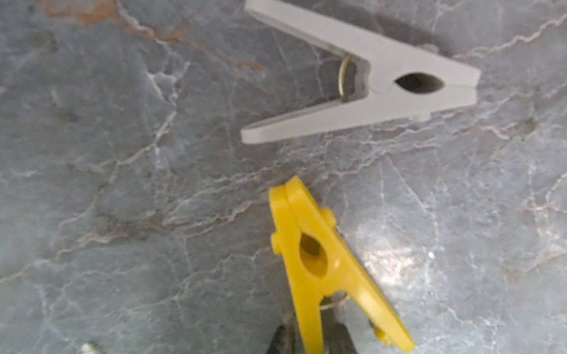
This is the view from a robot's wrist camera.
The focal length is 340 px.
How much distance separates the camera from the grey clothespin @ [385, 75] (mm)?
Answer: The grey clothespin @ [385, 75] sits about 71 millimetres away.
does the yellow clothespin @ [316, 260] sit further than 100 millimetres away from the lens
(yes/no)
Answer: No
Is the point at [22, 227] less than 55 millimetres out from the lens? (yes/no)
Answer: No
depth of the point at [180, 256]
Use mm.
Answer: Around 90 millimetres.
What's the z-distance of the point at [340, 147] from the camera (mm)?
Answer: The depth is 86 millimetres.
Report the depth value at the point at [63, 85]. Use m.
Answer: Somewhere near 0.077 metres.
